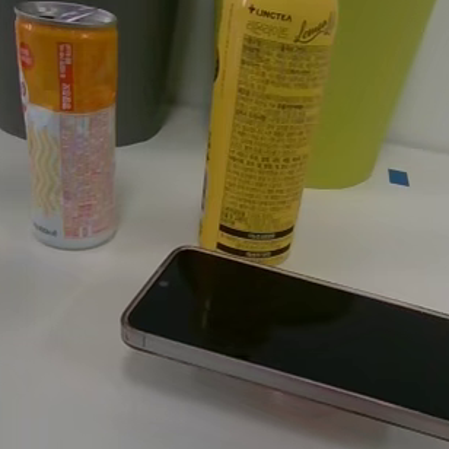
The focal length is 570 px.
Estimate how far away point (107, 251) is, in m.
0.365
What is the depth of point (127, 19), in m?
0.450
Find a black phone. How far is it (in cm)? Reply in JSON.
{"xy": [306, 336], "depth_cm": 26.1}
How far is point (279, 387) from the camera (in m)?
0.241
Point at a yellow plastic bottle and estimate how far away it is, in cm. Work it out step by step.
Location: (270, 85)
Edge pixels: (217, 63), (326, 77)
Apparent size = sqrt((326 - 217)^2 + (77 - 63)^2) = 110 px
Actual size: about 6.0 cm
Distance = focal length * actual size / apparent size = 570 * 6.0 / 110 = 31.1 cm
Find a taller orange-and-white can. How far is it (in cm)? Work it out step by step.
Location: (67, 121)
Edge pixels: (66, 3), (66, 250)
Apparent size = 250 - 3 = 247 px
Actual size: about 13.9 cm
Distance = focal length * actual size / apparent size = 570 * 13.9 / 247 = 32.1 cm
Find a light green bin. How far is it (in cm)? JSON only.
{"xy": [376, 6], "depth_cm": 41.6}
